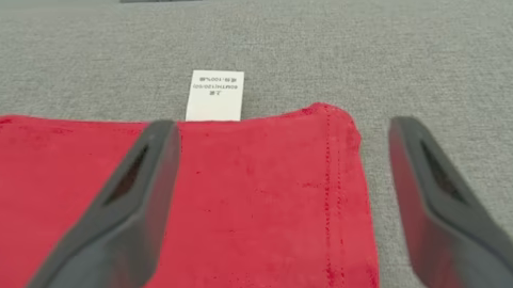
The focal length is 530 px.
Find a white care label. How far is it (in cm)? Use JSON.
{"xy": [217, 84], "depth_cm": 26.2}
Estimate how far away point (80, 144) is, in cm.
24.9
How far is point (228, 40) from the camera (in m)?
0.33
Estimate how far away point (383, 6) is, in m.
0.36
